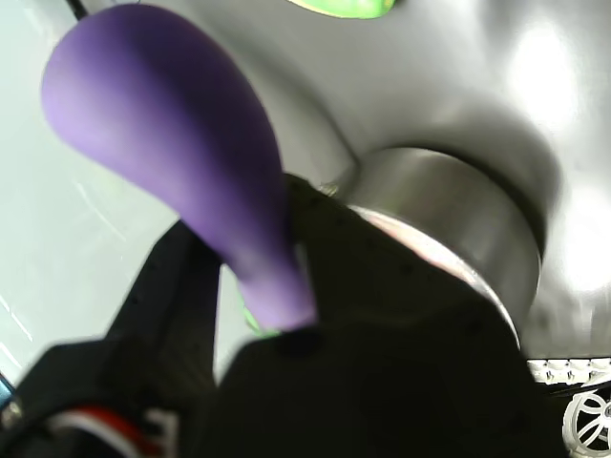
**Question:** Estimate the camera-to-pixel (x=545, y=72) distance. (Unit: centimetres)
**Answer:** ~18.9 cm

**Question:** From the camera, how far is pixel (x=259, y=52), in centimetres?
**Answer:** ~32.9 cm

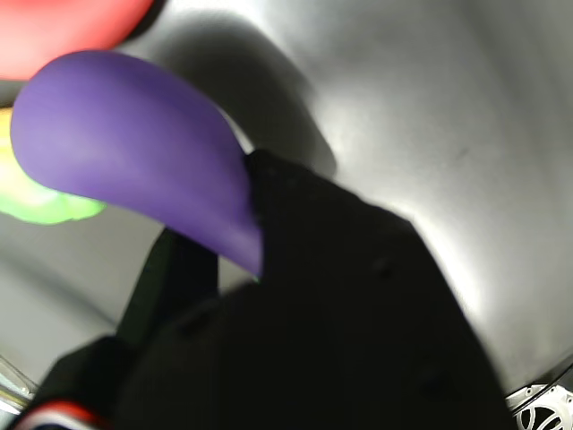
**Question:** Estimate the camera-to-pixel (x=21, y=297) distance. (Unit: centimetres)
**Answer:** ~25.1 cm

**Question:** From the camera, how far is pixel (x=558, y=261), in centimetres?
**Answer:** ~17.6 cm

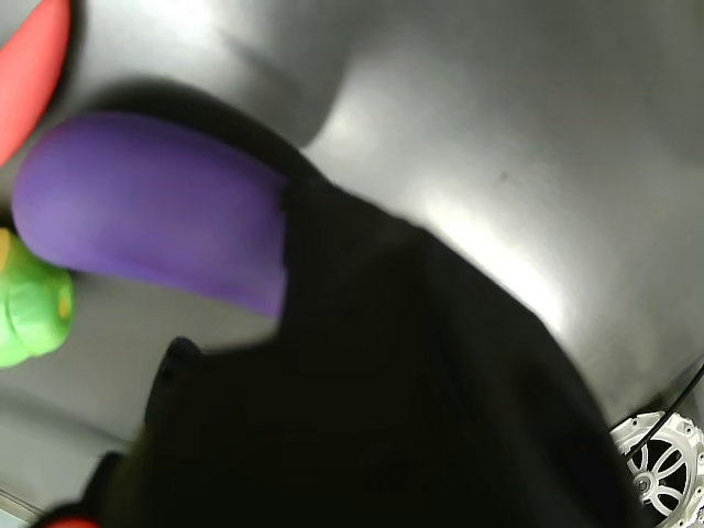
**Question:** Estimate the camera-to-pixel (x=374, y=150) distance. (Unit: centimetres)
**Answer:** ~13.6 cm

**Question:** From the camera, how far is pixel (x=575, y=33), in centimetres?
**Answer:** ~11.2 cm

